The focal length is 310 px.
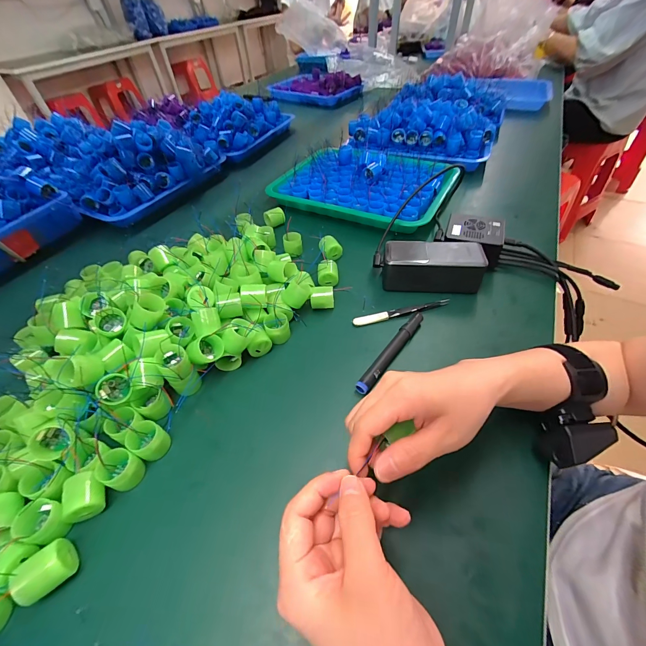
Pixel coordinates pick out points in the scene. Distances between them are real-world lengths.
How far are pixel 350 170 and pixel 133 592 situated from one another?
2.227ft

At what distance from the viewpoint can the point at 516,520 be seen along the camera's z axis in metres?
0.255

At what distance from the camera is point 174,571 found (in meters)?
0.241

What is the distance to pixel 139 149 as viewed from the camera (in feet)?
1.996

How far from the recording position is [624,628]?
0.234 m

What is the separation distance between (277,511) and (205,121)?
3.015 feet

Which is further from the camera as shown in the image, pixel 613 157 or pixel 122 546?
pixel 613 157

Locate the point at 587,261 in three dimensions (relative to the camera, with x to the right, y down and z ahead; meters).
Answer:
(1.513, -0.352, 1.782)

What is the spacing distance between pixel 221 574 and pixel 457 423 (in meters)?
0.214

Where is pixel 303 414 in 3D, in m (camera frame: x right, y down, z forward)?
(-0.021, 0.099, 0.338)

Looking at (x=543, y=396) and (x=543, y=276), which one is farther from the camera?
(x=543, y=276)

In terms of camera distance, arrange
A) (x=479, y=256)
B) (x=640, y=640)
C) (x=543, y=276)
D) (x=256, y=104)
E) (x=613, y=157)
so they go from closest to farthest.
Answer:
(x=640, y=640) < (x=479, y=256) < (x=543, y=276) < (x=256, y=104) < (x=613, y=157)

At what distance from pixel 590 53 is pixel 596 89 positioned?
6.67 inches

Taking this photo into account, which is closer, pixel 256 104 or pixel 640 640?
pixel 640 640

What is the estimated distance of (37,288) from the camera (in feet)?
1.827

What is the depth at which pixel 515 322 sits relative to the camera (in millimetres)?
391

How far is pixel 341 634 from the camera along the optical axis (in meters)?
0.146

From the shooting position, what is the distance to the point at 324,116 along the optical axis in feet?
3.593

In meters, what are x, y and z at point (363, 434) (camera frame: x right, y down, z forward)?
(0.027, 0.074, 0.208)

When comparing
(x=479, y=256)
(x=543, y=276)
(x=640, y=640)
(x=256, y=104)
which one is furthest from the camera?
(x=256, y=104)

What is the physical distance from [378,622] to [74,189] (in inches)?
30.55

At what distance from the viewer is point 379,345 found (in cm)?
37.6

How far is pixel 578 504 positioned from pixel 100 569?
475mm
